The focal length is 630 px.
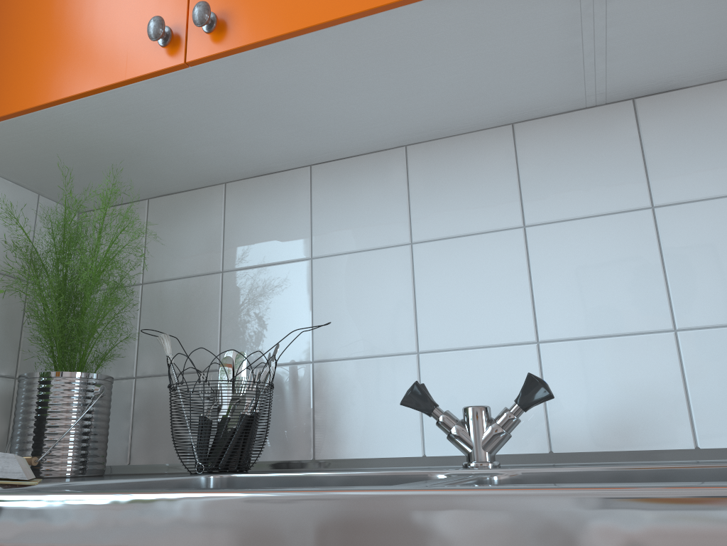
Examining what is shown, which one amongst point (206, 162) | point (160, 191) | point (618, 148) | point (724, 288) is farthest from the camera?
point (160, 191)

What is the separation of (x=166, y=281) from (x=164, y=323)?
87 millimetres

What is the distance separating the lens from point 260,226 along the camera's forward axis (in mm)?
1193

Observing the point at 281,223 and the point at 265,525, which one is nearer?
the point at 265,525

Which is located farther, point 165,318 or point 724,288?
point 165,318

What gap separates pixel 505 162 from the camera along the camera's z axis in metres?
1.04

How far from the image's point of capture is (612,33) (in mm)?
840

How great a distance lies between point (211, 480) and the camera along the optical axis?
2.90ft

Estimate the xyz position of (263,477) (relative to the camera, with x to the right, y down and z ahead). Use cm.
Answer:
(-11, 29, 87)

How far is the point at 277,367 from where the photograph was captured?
1.10 meters

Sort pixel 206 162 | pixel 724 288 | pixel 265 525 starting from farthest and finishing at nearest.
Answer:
pixel 206 162, pixel 724 288, pixel 265 525

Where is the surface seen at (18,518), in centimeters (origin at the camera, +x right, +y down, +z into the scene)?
(-20, 16, 39)

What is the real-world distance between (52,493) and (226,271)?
32.4 inches

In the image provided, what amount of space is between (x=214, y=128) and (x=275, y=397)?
18.5 inches

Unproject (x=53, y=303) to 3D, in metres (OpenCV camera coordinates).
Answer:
(-0.49, 0.06, 1.05)

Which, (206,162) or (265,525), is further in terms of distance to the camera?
(206,162)

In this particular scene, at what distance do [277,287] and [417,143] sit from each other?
358 millimetres

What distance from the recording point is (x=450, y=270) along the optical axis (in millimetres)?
1030

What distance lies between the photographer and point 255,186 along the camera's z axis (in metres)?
1.22

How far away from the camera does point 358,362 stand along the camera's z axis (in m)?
1.05

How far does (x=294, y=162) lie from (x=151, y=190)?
0.32m

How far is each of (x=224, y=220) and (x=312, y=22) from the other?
0.51 meters

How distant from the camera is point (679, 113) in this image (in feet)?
3.15
